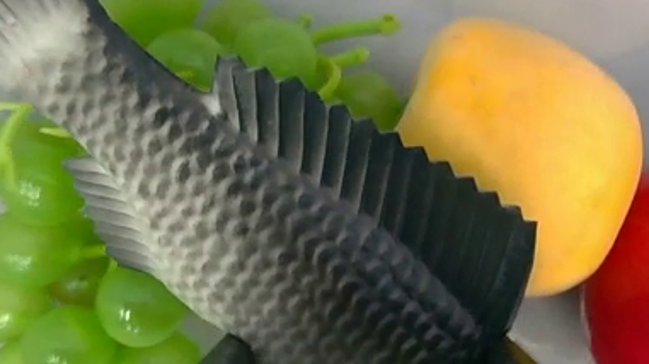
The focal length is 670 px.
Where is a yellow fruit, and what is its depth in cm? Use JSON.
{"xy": [511, 106], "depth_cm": 13.4}
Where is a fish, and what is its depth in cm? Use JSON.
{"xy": [367, 273], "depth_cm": 12.0}
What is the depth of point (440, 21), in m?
0.18
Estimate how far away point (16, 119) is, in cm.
13.2
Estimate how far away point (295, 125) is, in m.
0.12
